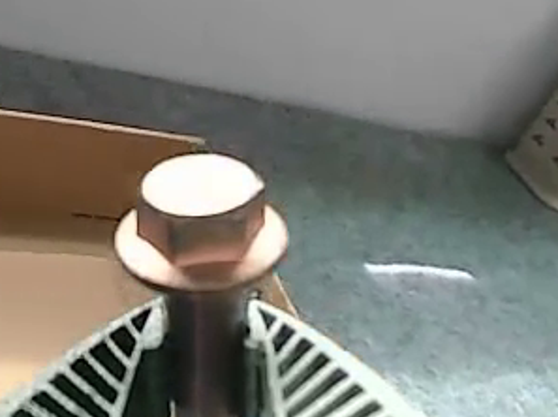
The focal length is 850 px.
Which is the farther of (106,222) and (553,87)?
(553,87)

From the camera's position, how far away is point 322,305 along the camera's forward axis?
42.3cm

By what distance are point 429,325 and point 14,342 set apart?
0.228m

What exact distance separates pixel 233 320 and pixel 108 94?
0.381m

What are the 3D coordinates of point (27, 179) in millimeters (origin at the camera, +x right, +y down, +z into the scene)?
(-107, -12, 354)

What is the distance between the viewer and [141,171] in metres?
0.379

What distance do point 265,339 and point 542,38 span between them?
0.549m

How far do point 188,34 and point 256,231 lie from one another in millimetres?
416

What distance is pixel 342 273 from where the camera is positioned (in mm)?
451

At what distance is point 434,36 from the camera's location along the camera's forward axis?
1.906ft

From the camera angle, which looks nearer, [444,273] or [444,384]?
[444,384]

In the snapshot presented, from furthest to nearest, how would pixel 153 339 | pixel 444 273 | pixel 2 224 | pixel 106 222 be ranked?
1. pixel 444 273
2. pixel 106 222
3. pixel 2 224
4. pixel 153 339

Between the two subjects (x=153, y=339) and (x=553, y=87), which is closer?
(x=153, y=339)

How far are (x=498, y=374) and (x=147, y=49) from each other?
27.0 cm

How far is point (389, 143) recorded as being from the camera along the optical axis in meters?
0.603

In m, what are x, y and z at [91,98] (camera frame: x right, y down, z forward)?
(-0.105, -0.062, 0.469)

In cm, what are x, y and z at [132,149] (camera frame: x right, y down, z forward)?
(-6.4, -2.6, 36.8)

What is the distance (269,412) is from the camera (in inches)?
4.19

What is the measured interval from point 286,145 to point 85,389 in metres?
0.427

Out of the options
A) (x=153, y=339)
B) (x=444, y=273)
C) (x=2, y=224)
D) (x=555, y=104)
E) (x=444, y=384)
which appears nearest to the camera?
(x=153, y=339)

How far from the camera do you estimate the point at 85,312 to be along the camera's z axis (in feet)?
1.113

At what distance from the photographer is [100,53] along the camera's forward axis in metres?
0.495

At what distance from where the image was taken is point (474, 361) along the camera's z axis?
0.446 meters
